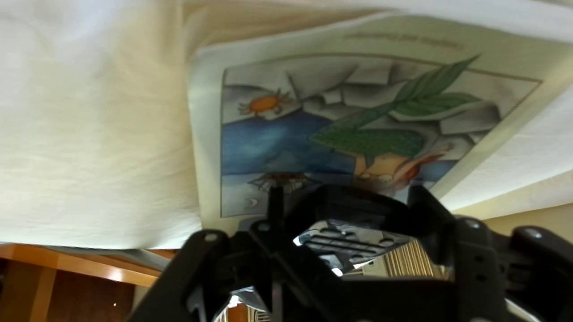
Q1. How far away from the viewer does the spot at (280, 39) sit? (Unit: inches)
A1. 3.6 inches

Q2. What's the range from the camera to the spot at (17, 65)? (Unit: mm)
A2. 92 millimetres

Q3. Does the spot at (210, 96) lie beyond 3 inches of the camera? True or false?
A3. True

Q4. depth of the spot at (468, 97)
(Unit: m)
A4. 0.120 metres

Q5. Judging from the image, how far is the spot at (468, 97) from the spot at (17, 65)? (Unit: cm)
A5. 14.4 centimetres

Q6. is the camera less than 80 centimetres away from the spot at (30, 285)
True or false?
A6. True

